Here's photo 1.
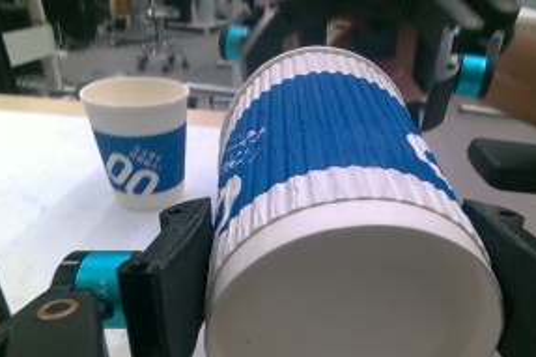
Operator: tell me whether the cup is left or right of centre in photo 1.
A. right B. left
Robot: B.
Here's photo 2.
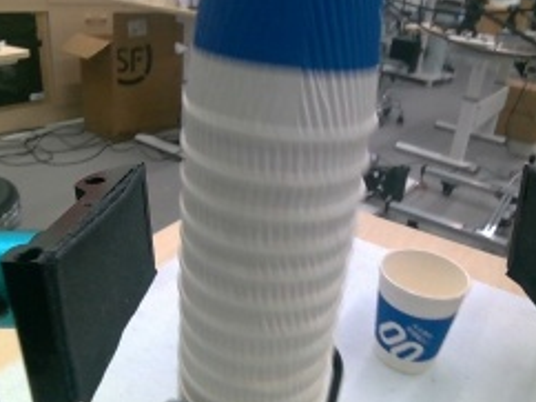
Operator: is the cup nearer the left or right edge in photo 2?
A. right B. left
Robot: A.
